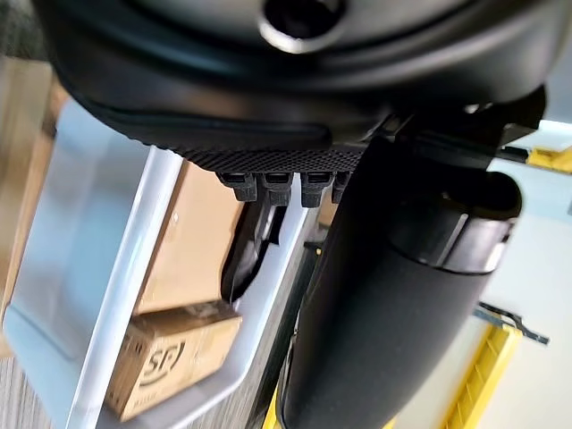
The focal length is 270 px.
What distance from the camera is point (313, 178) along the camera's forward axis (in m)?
0.14

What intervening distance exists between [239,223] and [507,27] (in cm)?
55.6

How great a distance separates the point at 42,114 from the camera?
17.97 inches

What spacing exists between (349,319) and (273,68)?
0.155 feet

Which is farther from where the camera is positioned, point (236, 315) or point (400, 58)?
point (236, 315)

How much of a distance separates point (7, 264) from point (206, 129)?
0.65 metres

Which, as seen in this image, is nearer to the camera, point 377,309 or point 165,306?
point 377,309

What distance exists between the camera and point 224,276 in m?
0.58

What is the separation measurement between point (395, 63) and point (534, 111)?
0.03 m

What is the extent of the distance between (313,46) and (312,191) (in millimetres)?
118

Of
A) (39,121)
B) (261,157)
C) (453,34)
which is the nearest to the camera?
(453,34)

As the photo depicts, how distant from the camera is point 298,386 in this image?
0.214 feet

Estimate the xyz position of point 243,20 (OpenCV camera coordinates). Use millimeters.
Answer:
(-8, -31, 40)

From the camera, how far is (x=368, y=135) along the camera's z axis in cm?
5.7

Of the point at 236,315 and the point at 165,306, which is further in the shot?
the point at 236,315

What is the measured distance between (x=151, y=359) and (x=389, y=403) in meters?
0.47

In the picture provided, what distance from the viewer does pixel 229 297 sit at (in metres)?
0.60

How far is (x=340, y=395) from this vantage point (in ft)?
0.20

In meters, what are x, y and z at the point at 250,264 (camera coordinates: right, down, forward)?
(-0.113, 0.085, 0.619)

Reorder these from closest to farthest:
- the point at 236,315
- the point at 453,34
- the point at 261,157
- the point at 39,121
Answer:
the point at 453,34 → the point at 261,157 → the point at 39,121 → the point at 236,315

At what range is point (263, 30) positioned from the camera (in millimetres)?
41

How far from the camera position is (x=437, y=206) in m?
0.04

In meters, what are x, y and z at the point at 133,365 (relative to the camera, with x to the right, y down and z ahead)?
(-0.259, 0.213, 0.420)
